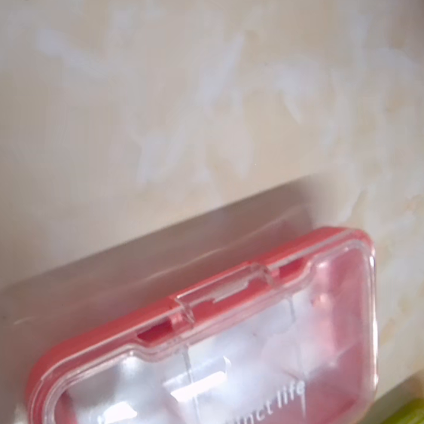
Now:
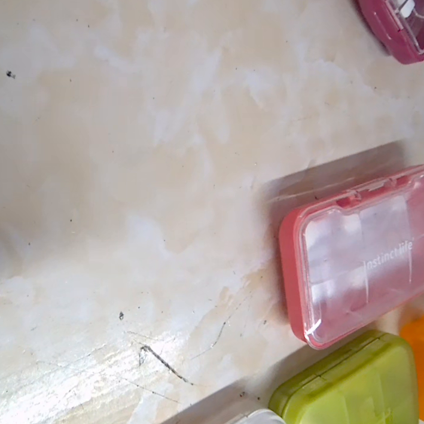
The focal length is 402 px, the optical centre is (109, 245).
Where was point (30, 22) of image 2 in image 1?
out of view
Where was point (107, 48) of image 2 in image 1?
[61, 36]
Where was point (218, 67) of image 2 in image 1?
[239, 63]
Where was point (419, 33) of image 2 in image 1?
out of view
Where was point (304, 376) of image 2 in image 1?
out of view
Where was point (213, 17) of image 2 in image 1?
out of view
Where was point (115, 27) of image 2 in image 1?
out of view
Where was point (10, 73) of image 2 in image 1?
out of view
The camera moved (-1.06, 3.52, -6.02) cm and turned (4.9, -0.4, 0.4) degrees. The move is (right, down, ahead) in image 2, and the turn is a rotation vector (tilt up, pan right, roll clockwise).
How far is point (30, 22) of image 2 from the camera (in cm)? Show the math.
Match in image 1: out of view, so can't triangulate
Depth ≈ 14.7 cm
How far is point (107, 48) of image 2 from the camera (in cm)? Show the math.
Match in image 1: (61, 36)
Lens distortion: small, but non-square pixels can throw off triangulation
Depth ≈ 16.0 cm
